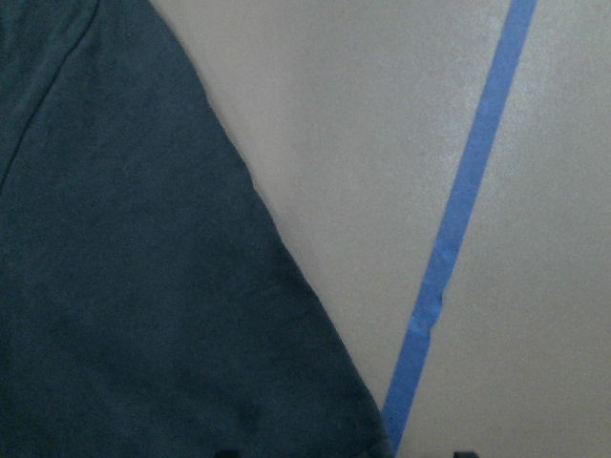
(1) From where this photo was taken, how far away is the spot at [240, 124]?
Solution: About 0.194 meters.
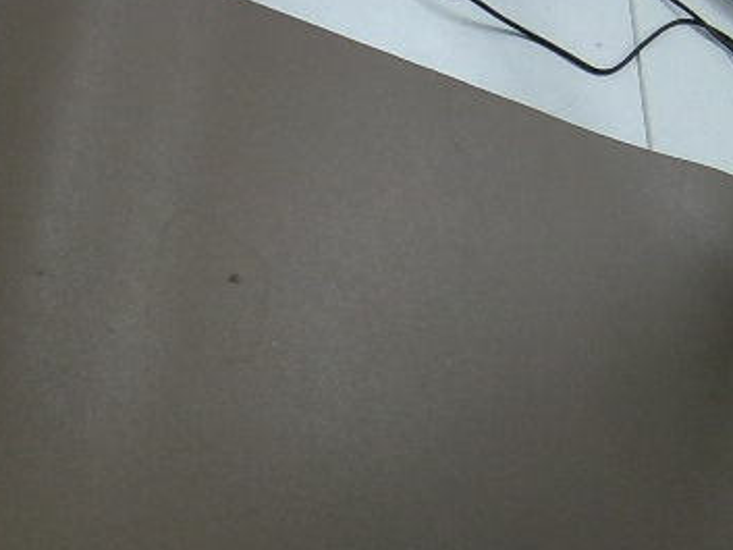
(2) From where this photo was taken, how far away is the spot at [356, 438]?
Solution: About 0.300 meters.
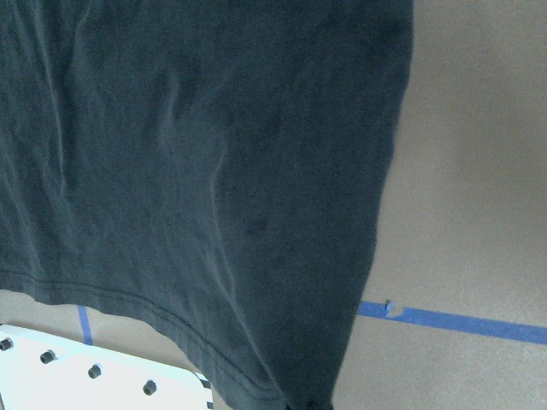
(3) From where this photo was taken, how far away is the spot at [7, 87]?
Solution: About 0.312 meters.
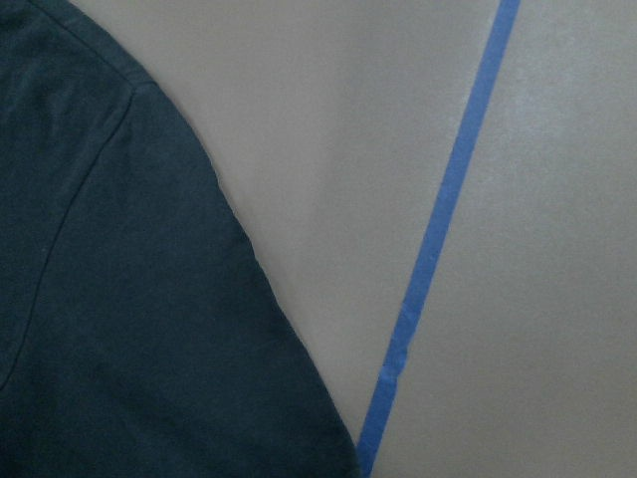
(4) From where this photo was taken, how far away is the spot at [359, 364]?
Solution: About 0.223 meters.
